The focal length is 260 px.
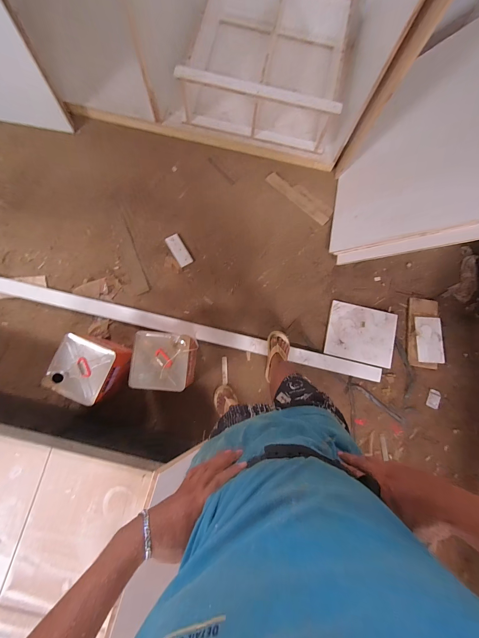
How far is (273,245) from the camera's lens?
1.465 m

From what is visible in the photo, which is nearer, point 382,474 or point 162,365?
point 382,474

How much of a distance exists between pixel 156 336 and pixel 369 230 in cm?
119.9

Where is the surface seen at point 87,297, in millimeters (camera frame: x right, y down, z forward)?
(-793, -111, 1358)

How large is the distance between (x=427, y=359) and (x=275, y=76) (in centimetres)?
196.4

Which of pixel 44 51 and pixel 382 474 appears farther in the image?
pixel 44 51

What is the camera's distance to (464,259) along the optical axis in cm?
144.8

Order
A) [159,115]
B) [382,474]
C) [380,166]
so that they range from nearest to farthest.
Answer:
[382,474], [380,166], [159,115]

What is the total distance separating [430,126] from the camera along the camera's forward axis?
45.21 inches

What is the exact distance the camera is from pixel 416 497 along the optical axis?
36.4cm

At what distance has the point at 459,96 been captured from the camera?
42.02 inches

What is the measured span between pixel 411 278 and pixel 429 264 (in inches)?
4.39

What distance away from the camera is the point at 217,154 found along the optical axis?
1.537 meters

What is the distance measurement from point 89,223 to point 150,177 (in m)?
0.436

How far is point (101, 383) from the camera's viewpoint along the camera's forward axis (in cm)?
107.3

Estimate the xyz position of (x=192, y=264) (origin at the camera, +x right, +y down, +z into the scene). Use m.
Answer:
(-0.258, -0.298, 1.430)

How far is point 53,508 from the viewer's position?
0.911 m

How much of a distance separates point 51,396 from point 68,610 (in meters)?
1.245

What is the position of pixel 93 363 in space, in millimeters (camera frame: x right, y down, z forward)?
(-606, 187, 1082)

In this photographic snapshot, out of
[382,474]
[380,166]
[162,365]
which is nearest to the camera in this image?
[382,474]

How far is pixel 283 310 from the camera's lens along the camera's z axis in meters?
1.451

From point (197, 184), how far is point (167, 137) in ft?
1.186

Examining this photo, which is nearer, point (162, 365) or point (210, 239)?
point (162, 365)
